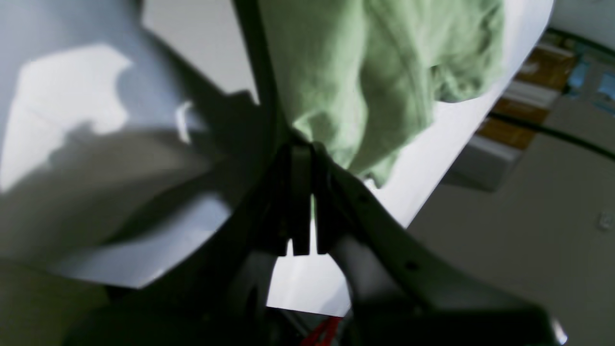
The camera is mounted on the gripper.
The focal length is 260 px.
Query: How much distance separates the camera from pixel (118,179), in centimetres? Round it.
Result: 8 centimetres
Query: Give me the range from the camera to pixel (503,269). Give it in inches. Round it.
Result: 62 inches
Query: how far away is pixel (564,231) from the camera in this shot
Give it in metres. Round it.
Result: 1.60 metres
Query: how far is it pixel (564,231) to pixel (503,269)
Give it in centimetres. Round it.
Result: 46 centimetres
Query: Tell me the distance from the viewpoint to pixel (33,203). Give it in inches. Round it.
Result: 3 inches
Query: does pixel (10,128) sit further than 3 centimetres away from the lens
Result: Yep
